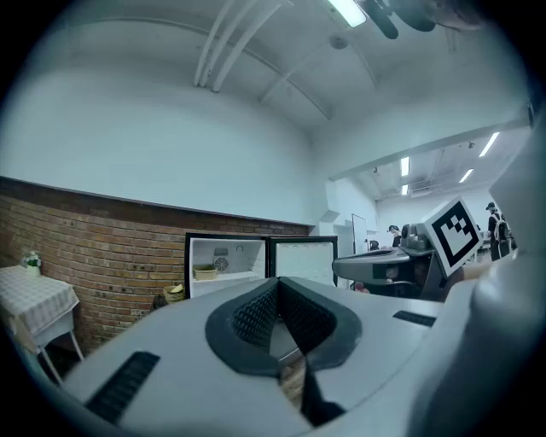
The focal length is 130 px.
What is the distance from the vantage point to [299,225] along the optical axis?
1734 mm

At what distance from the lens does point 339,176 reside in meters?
1.704

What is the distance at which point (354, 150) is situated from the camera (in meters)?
1.454

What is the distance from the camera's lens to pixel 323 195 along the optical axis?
5.670 ft

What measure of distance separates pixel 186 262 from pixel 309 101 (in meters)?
2.334

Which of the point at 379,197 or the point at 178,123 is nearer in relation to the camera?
the point at 178,123

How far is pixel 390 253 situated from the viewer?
0.452 ft

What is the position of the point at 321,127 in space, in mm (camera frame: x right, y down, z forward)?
(821, -1586, 1933)

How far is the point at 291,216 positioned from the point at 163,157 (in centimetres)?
135.6

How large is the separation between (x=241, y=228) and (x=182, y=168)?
729 millimetres

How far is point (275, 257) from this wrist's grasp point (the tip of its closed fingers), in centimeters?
57.3

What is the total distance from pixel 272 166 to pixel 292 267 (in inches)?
45.25

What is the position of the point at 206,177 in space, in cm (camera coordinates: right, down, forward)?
(-54.9, -32.5, 94.7)

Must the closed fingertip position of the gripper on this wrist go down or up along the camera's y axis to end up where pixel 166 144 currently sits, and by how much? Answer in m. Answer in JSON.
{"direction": "up", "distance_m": 0.619}

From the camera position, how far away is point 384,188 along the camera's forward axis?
3.956 m

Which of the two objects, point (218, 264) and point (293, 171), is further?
point (293, 171)

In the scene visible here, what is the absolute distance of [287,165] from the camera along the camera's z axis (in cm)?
158.2

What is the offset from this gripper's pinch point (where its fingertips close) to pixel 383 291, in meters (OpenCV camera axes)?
(0.142, 0.049, 0.021)

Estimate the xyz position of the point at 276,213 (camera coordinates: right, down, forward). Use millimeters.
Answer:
(23, -36, 1363)

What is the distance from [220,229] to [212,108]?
4.021 ft

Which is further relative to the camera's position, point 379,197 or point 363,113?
point 379,197

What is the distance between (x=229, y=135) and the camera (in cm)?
110.7

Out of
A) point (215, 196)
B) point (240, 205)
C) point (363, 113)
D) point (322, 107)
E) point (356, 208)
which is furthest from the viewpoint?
point (356, 208)

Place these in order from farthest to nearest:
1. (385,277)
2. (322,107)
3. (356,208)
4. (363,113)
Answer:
(356,208) → (322,107) → (363,113) → (385,277)

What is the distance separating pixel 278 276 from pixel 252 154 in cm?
118.0

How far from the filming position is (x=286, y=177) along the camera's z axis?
1.535 meters

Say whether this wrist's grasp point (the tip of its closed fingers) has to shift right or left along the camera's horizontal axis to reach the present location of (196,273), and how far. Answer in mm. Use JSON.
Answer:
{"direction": "left", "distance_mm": 376}
